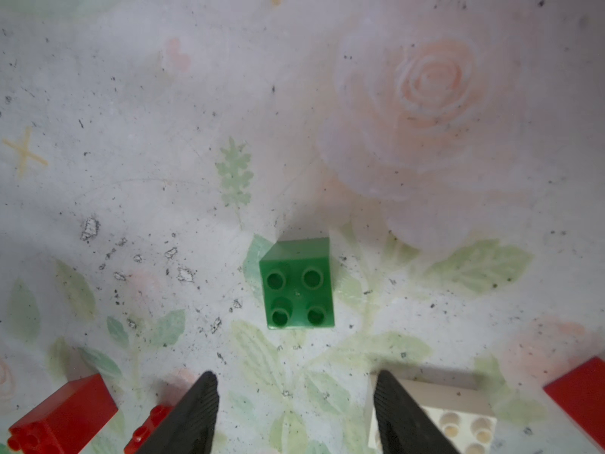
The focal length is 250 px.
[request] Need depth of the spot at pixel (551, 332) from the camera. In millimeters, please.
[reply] 142 millimetres
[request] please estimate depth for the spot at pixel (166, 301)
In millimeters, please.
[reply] 165 millimetres
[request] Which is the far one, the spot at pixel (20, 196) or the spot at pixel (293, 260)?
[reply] the spot at pixel (20, 196)
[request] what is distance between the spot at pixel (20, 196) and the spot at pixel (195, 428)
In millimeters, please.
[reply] 197 millimetres
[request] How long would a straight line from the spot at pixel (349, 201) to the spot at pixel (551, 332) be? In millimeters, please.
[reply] 130 millimetres
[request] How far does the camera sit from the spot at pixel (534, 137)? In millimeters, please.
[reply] 128 millimetres
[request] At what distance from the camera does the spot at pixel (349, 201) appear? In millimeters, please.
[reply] 142 millimetres
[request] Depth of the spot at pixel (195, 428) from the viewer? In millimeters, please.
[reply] 70 millimetres
